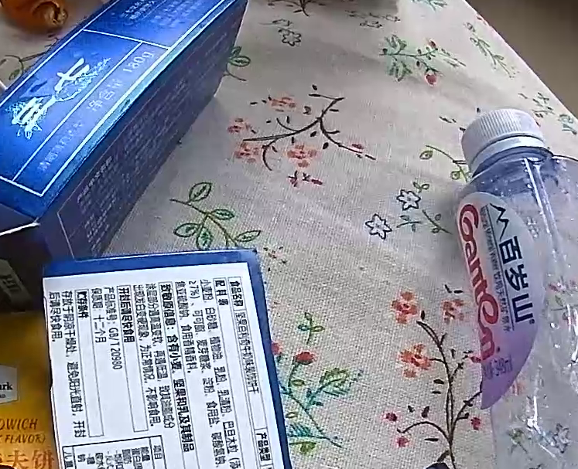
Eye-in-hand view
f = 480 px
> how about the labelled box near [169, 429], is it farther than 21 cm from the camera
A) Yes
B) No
B
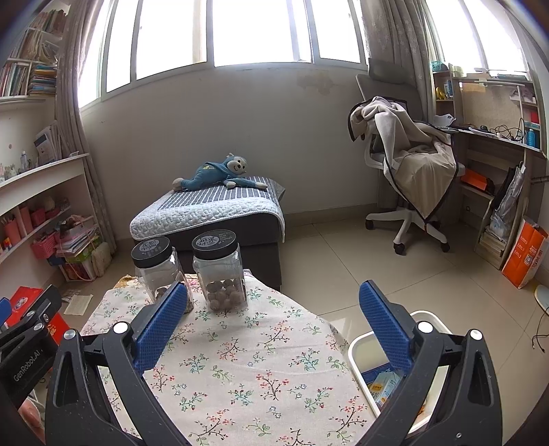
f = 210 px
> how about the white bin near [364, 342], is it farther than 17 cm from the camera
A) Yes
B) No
A
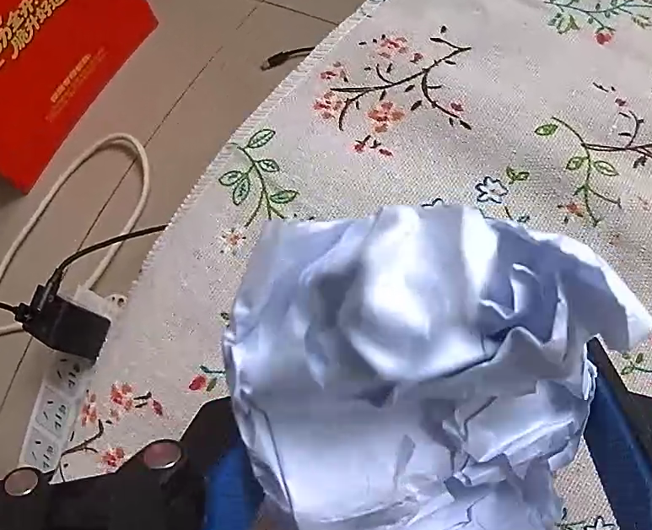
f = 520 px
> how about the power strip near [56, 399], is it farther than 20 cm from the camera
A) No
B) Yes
B
